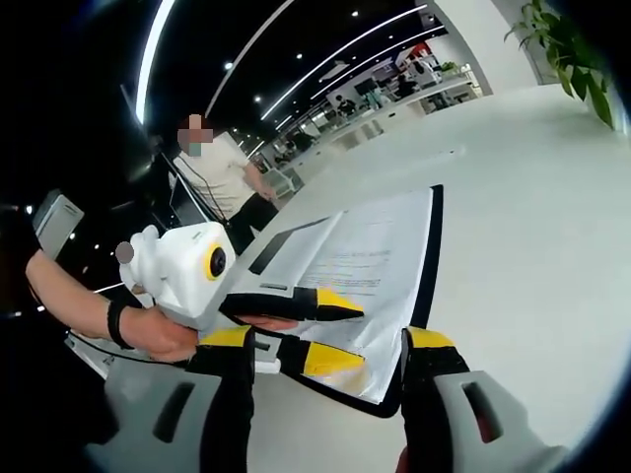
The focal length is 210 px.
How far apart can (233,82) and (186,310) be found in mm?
4534

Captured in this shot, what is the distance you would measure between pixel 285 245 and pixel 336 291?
286 millimetres

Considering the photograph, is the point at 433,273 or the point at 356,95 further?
the point at 356,95

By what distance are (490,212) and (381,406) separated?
0.231 metres

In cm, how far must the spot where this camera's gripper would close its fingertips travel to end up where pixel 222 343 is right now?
7.0

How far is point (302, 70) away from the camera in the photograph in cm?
371.9

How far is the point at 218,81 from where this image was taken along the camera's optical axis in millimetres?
2379

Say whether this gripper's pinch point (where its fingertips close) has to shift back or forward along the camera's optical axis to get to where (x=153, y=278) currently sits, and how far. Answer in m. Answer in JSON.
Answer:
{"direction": "back", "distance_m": 0.022}

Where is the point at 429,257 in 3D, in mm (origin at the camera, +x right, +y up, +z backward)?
(114, -18, -204)

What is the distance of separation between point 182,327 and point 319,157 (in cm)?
273.3

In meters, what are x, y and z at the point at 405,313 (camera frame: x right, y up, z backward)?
(0.072, -0.064, -0.165)

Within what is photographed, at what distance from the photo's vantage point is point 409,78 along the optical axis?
3.140 m

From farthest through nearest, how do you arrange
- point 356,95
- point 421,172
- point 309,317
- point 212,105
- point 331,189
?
point 356,95 > point 212,105 > point 331,189 > point 421,172 > point 309,317

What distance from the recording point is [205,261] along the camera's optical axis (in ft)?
0.398

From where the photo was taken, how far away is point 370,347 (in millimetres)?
155

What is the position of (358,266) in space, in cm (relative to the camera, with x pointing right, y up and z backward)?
(4.4, -3.2, -25.9)

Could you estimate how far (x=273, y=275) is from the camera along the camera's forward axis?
0.412m

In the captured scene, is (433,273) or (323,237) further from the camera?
(323,237)

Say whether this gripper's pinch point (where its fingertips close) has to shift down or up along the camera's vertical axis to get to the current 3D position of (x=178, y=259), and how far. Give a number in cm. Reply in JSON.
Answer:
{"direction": "up", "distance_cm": 5.0}

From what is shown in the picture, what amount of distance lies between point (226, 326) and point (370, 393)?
125 millimetres

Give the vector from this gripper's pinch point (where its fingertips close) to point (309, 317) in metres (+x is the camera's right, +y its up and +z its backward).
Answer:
(-0.017, -0.008, -0.056)

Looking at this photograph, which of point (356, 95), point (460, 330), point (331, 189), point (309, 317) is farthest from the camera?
point (356, 95)

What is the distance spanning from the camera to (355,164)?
2.394 feet

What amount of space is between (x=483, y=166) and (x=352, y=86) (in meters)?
5.672

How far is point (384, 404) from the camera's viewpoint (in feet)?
0.383

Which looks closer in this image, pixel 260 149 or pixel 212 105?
pixel 212 105

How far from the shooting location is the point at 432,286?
17.6 centimetres
